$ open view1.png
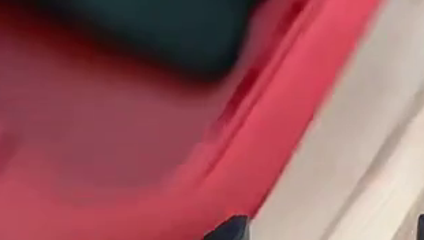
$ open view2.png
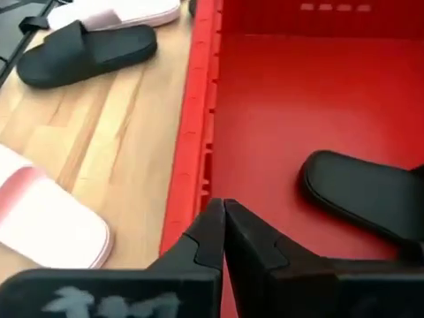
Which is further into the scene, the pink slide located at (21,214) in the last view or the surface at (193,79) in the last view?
pink slide located at (21,214) in the last view

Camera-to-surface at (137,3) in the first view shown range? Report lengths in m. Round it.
0.30

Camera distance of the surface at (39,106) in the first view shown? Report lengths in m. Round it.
0.31

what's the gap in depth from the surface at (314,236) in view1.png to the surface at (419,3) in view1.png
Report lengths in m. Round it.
0.08

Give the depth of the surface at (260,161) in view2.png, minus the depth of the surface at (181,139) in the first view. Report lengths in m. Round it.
0.10

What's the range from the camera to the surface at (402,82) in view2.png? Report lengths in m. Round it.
0.50

